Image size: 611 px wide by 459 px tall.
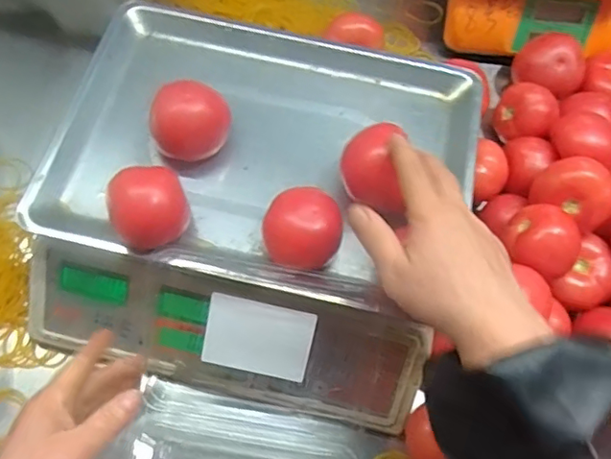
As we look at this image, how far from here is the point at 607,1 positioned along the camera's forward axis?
60.4 cm

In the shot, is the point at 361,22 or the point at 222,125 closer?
the point at 222,125

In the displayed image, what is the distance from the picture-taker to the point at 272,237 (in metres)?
0.410

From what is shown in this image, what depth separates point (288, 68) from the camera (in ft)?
1.673

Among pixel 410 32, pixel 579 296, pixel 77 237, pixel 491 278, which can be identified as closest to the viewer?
pixel 491 278

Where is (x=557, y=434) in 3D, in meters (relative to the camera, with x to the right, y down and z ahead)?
(0.121, 0.098, 0.272)

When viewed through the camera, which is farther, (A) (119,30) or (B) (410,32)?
(B) (410,32)

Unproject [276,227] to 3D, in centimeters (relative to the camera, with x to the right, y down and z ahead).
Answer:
(-2.1, -0.2, 40.8)

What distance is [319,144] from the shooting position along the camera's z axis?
48.0 cm

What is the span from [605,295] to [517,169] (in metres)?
0.137

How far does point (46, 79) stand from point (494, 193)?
502 millimetres

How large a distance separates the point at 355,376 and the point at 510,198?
9.16 inches

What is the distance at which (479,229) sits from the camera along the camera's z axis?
1.142 feet

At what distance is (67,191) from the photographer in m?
0.439

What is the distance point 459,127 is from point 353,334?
0.198 metres

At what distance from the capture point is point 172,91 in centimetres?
42.8

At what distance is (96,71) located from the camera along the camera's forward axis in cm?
48.3

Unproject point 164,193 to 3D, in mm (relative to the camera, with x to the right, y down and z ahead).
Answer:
(-100, -26, 400)

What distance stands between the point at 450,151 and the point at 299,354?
0.209 m

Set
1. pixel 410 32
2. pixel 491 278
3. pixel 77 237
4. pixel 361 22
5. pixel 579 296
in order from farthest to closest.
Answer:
pixel 410 32 → pixel 361 22 → pixel 579 296 → pixel 77 237 → pixel 491 278

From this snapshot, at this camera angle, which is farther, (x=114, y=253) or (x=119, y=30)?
(x=119, y=30)

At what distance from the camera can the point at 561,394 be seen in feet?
0.909

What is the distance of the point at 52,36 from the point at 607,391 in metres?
0.644
